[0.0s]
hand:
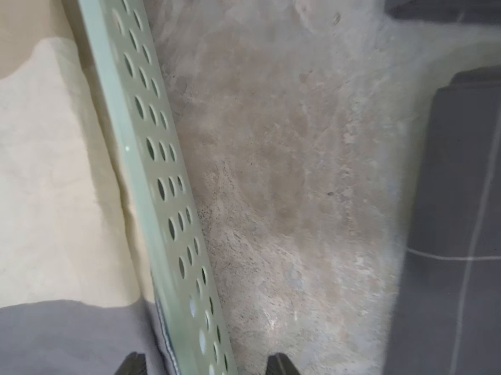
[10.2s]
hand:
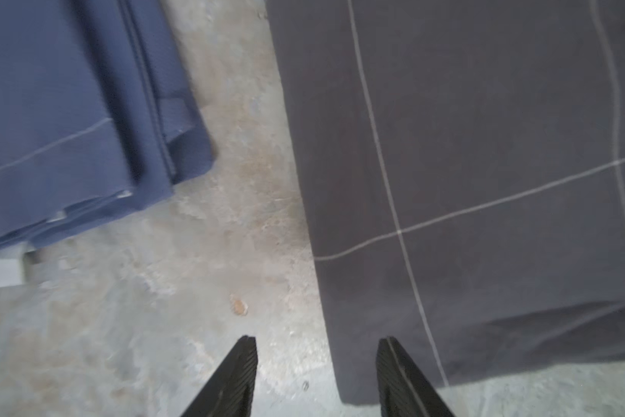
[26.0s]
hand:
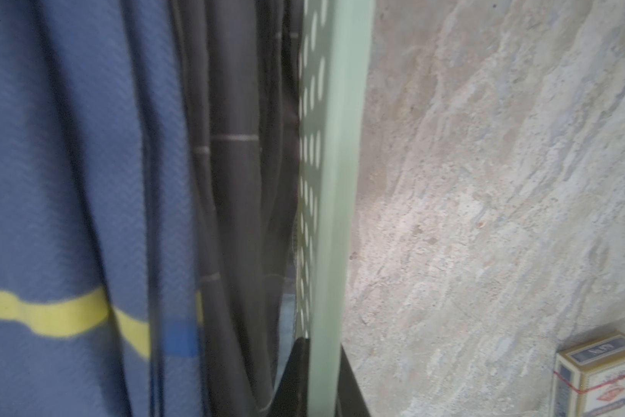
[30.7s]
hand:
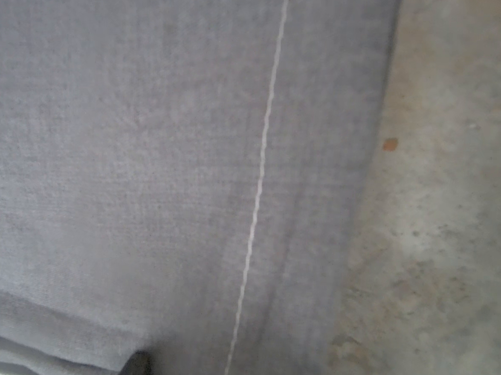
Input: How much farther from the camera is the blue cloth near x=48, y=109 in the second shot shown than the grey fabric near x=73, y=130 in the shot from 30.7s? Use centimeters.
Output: 3.9 cm
